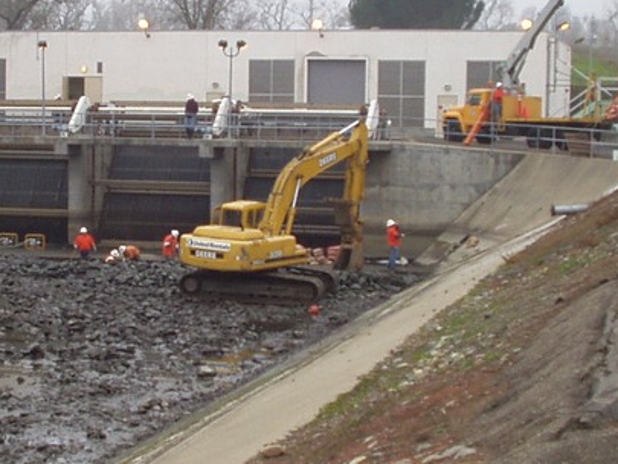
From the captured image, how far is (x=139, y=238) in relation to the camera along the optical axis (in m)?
44.8

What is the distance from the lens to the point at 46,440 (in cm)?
1781

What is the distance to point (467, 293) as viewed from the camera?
23952 millimetres

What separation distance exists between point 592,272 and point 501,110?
25763 millimetres

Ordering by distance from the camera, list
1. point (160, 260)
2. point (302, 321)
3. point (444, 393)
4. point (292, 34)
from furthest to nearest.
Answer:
point (292, 34) → point (160, 260) → point (302, 321) → point (444, 393)

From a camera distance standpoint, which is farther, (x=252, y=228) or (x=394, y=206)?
(x=394, y=206)

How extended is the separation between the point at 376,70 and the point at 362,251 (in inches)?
784

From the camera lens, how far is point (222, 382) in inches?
870

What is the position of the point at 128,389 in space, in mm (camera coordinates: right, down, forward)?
(-3040, 2677, 21384)

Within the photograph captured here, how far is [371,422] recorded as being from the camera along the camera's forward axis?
43.4 feet

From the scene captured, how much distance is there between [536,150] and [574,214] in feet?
31.5

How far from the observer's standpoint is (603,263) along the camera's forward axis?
19.9 meters

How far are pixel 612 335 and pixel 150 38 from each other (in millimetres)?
45177

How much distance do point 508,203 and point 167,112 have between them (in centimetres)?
1464

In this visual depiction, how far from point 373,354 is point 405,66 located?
35561mm

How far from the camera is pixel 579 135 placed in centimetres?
4159

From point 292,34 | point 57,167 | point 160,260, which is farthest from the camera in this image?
point 292,34

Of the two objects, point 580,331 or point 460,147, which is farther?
point 460,147

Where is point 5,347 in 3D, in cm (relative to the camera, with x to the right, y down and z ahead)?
(-601, 229, 2481)

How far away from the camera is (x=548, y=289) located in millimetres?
19756

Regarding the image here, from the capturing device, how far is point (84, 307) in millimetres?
29362

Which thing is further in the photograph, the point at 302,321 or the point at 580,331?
the point at 302,321

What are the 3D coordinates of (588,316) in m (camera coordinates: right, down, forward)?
(3.04, 0.93, 14.55)
